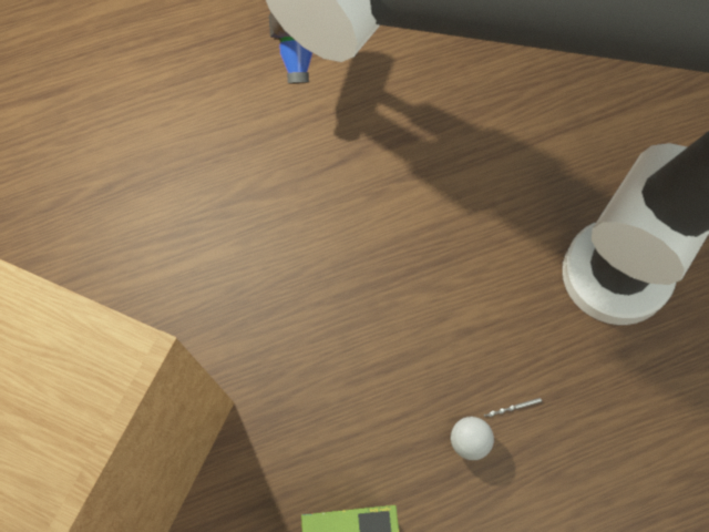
camera-to-ball located at (472, 438) distance: 0.905m
point (503, 73) farther than point (388, 477) by: 0.220m
farther object (point (485, 451) | point (44, 522)): point (485, 451)
point (372, 45) distance to camera: 1.193m
point (485, 451) → the ball located at (472, 438) length: 0.025m
viewer distance to point (211, 165): 1.124m
distance from camera to point (584, 248): 1.009m
